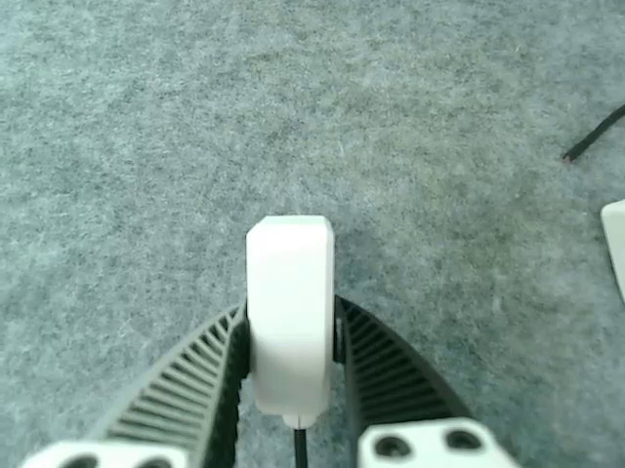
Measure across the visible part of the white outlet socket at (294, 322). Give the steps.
True size ≈ 2.2 cm
Edge pixels: (249, 322), (333, 322)
Size in pixels = 333 − 249 = 84 px
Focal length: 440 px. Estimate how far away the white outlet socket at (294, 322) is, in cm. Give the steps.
Distance = focal length × true size ÷ size in pixels = 440 × 2.2 ÷ 84 = 11.5 cm
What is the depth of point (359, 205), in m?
0.182
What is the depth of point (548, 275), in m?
0.173
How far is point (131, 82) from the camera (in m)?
0.203
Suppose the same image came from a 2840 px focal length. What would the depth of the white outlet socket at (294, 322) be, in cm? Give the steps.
Distance = focal length × true size ÷ size in pixels = 2840 × 2.2 ÷ 84 = 74.4 cm
